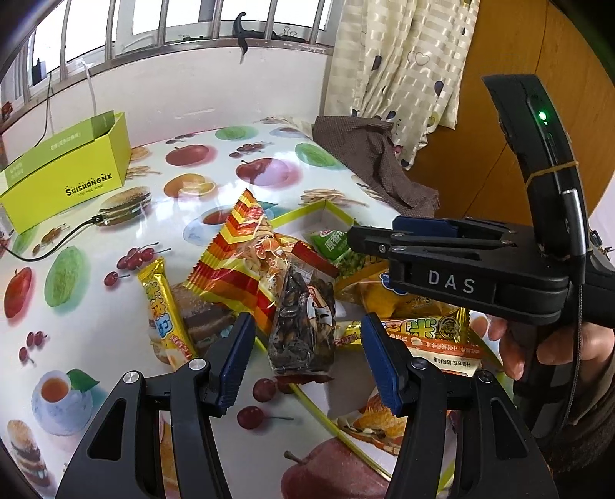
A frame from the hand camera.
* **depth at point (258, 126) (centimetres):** 45.7
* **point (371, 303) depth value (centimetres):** 17.6
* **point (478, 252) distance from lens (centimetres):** 7.8
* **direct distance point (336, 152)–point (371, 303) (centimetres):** 56.0
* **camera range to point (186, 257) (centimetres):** 22.4
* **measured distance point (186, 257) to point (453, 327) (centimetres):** 24.7
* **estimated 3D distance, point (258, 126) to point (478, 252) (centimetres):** 50.7
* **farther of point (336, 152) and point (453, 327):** point (336, 152)
